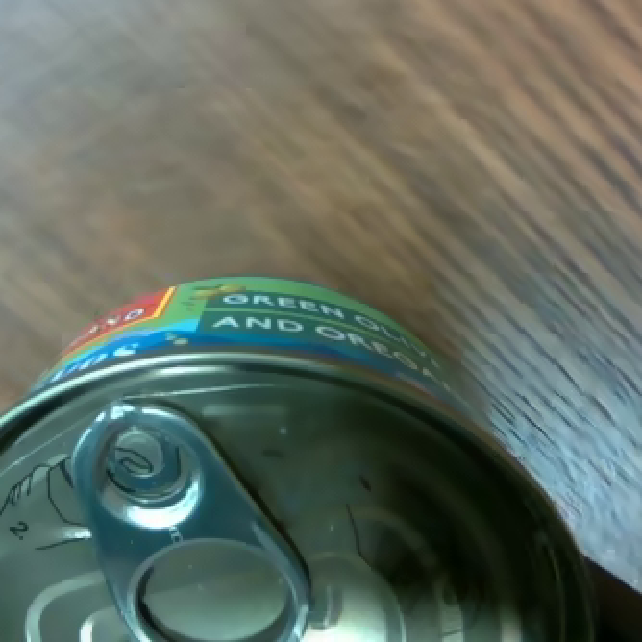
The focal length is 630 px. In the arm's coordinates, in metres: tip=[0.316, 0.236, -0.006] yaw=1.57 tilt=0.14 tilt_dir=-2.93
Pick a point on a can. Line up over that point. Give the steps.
Can: at (239, 493)
Where the gripper would land: (239, 538)
Offset right in the image ≈ 0.001 m
Offset up in the image ≈ 0.022 m
Image right, in the arm's axes = (cos(yaw), sin(yaw)) = (cos(1.57), sin(1.57)) = (0.001, 1.000)
Image up, in the arm's axes = (-sin(yaw), cos(yaw)) = (-1.000, 0.001)
Move = offset right × image right + offset up × image up = 0.001 × (0.001, 1.000) + 0.022 × (-1.000, 0.001) = (-0.022, 0.001) m
New position = tip + move = (0.316, 0.236) + (-0.022, 0.001) = (0.294, 0.237) m
Length of the move = √((-0.022)² + 0.001²) = 0.022 m
Lined up before the move (within 0.02 m)? 0.022 ≥ 0.02, so no
